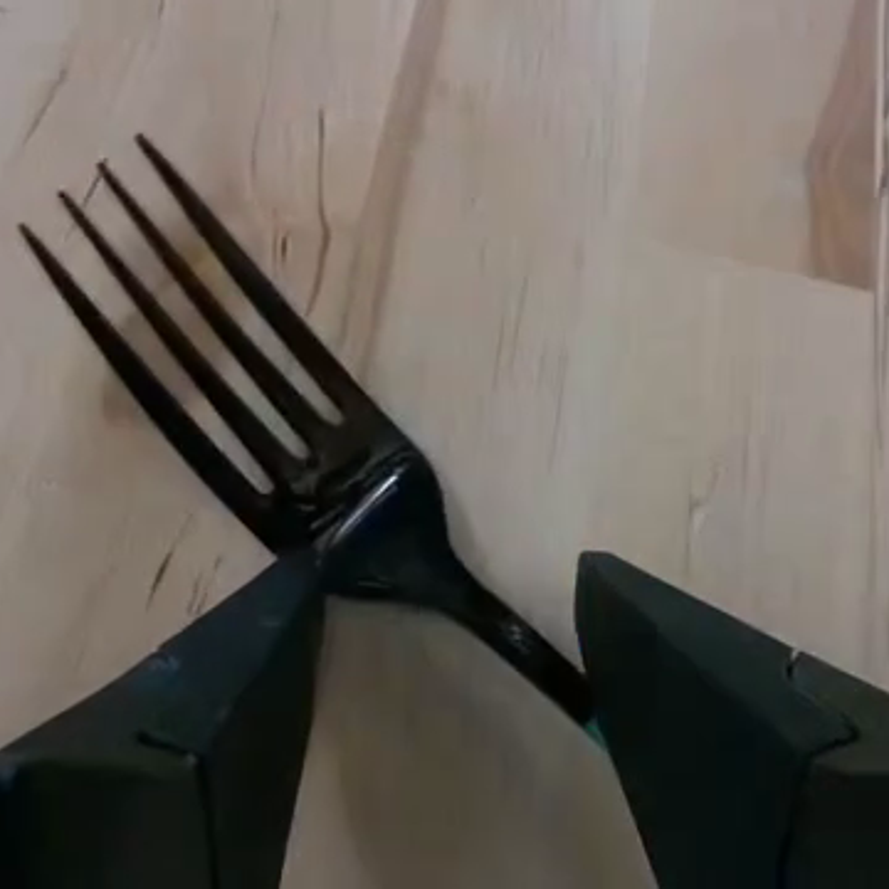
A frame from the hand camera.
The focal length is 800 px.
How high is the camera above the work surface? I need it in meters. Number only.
0.109
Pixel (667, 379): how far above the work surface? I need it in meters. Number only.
0.000
